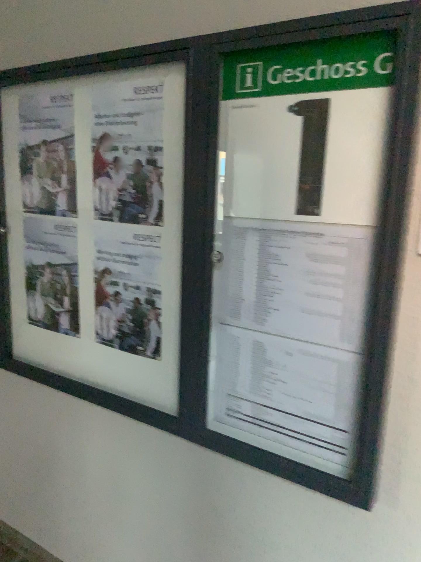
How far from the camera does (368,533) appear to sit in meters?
1.18

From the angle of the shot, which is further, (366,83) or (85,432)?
(85,432)

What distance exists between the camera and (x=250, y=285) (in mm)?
1277

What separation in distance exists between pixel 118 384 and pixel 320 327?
784 millimetres

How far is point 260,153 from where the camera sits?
1.21m

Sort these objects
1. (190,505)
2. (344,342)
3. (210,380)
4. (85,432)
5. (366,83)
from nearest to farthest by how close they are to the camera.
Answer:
(366,83) < (344,342) < (210,380) < (190,505) < (85,432)

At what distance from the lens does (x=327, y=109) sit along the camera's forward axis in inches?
43.1

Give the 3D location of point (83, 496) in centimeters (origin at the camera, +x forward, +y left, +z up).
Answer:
(182, 49, -86)

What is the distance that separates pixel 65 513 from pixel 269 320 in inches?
51.1

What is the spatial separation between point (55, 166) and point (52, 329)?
60cm

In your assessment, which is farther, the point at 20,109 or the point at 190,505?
the point at 20,109

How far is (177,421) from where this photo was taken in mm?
1437

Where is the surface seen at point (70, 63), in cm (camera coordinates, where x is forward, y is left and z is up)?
(151, 45, 68)

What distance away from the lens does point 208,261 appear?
1290 mm

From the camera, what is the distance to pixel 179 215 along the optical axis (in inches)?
53.8

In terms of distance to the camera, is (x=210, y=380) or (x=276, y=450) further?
(x=210, y=380)

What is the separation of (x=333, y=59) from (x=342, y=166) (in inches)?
9.6

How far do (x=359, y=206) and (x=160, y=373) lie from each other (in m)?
0.82

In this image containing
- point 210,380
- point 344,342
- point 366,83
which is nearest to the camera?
point 366,83

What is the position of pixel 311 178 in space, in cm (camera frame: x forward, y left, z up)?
(114, -25, 24)

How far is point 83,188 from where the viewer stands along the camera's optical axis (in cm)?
158

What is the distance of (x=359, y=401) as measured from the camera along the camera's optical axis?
1.13 meters

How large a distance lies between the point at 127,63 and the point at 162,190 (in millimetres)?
386
